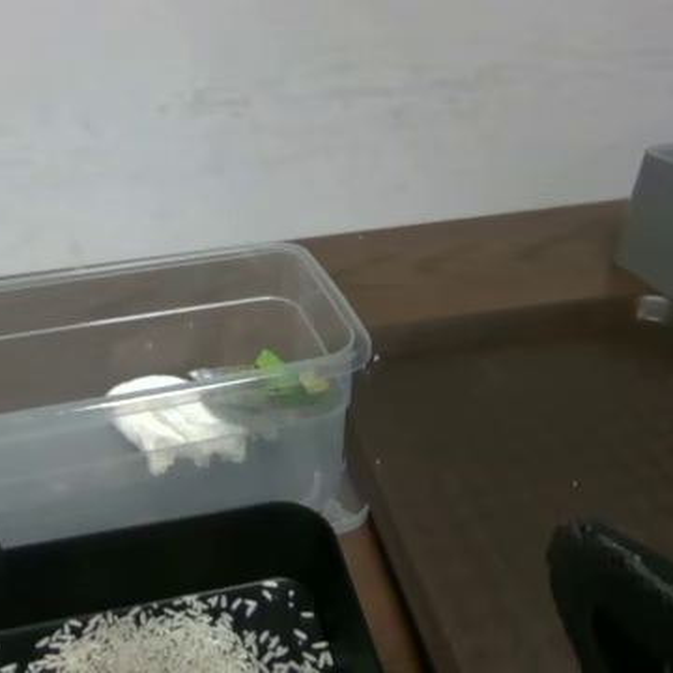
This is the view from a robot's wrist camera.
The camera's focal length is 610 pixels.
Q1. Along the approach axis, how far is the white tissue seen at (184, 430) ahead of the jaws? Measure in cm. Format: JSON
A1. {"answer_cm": 14.5}

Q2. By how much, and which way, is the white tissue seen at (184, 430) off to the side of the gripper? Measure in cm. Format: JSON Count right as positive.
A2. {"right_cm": -3.8}

